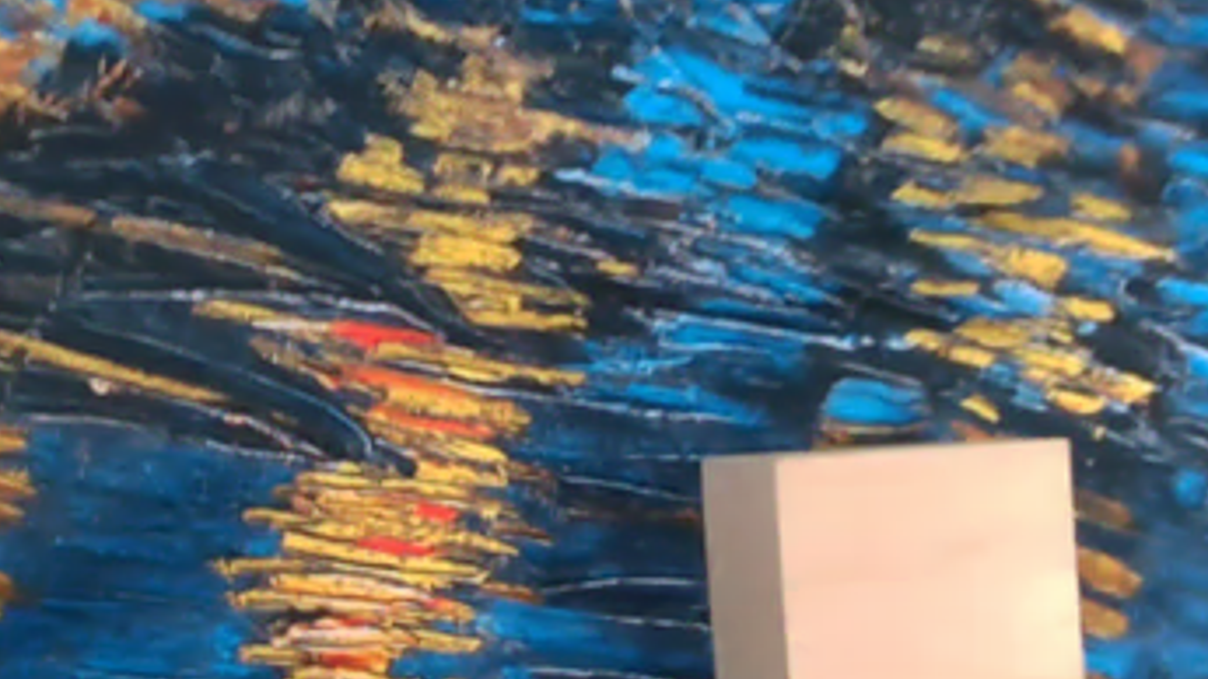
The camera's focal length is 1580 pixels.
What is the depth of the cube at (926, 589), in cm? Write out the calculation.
True size: about 7.8 cm
Opposite edges: (713, 605), (1076, 579)
Apparent size = sqrt((1076 - 713)^2 + (605 - 579)^2) = 364 px
Distance from the camera = focal length * true size / apparent size = 1580 * 7.8 / 364 = 33.9 cm
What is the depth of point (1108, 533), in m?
0.39
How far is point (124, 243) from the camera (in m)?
0.37
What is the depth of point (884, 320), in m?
0.39
